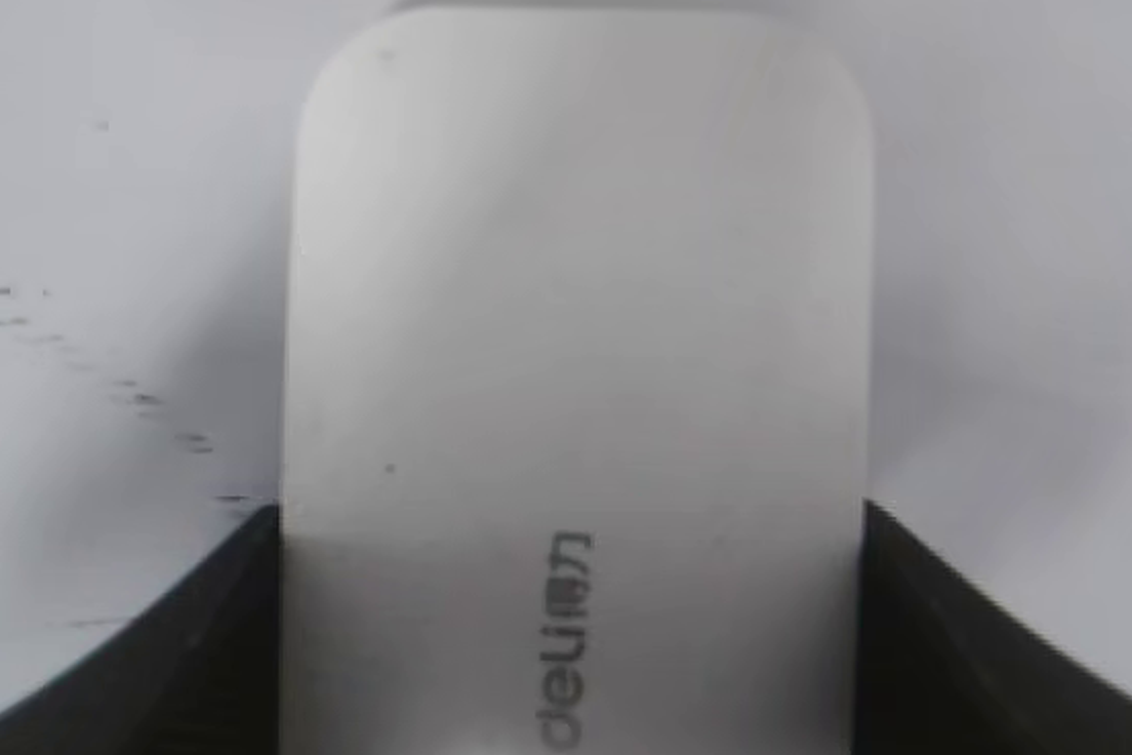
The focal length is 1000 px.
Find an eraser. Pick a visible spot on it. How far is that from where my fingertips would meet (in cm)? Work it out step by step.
Where the fingertips would meet: pixel (563, 571), depth ≈ 12.1 cm
Eraser: pixel (579, 314), depth ≈ 10.3 cm
Forward = object depth - fingertip depth = 10.3 - 12.1 = -1.8 cm
Right of the fingertips ≈ 0.2 cm
Down from the fingertips ≈ -3.0 cm
Distance = √(forward² + right² + down²) = √((-1.8)² + 0.2² + (-3.0)²) = 3.5 cm
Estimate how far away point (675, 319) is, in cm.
10.3
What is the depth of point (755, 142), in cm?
10.4
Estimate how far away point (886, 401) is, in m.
0.157
